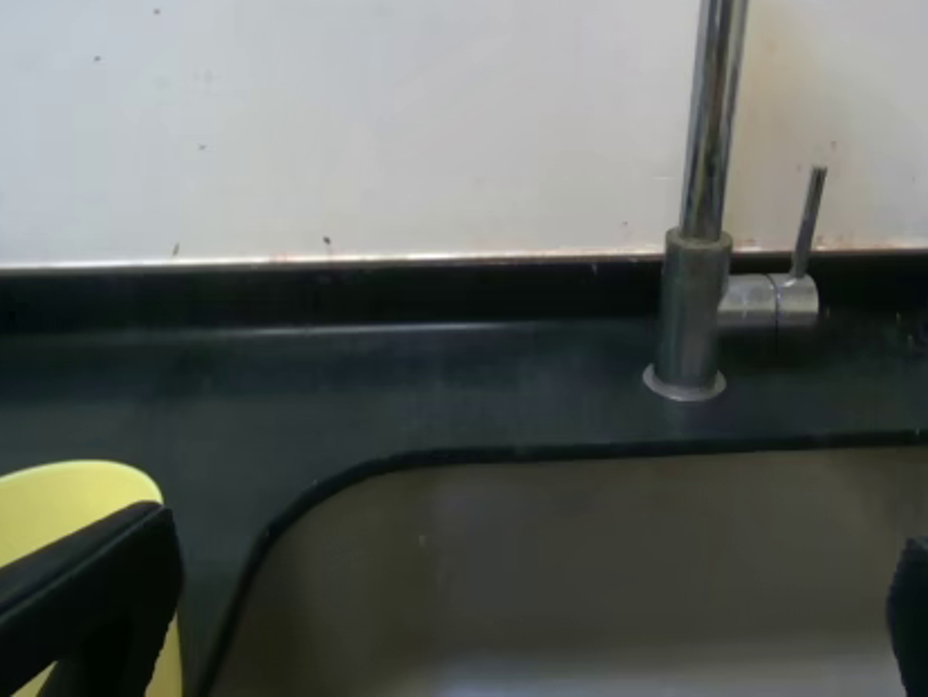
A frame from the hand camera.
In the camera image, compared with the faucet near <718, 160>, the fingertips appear lower.
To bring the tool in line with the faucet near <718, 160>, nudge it right.
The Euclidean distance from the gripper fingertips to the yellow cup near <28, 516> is 9.0 inches.
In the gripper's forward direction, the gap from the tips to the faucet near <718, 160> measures 12.4 inches.
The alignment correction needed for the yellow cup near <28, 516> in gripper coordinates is 6.8 inches to the left and 4.1 inches down.
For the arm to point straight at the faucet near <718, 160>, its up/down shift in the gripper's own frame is 1.7 inches down.
